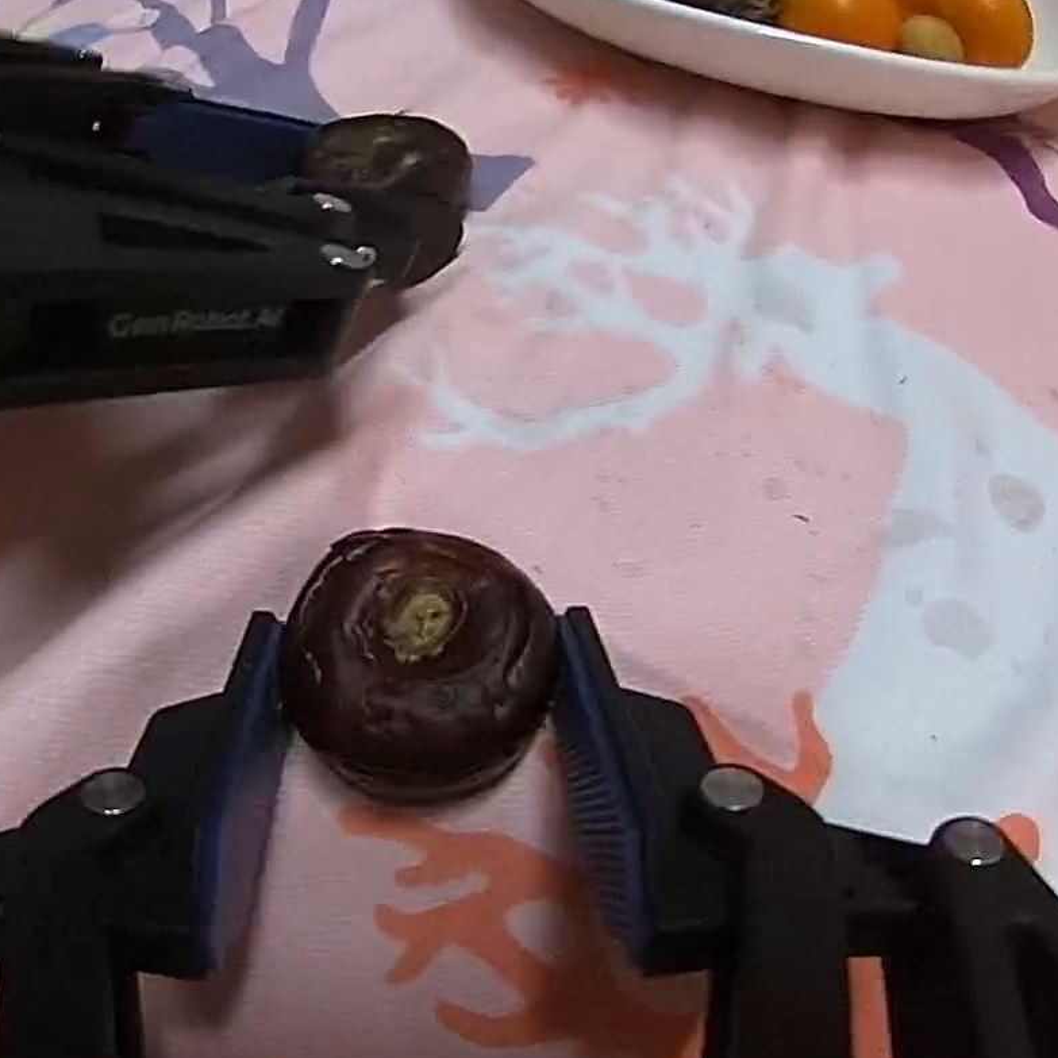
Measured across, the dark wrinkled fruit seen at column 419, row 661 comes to 3.8 cm.
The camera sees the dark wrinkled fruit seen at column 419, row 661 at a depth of 10.8 cm.
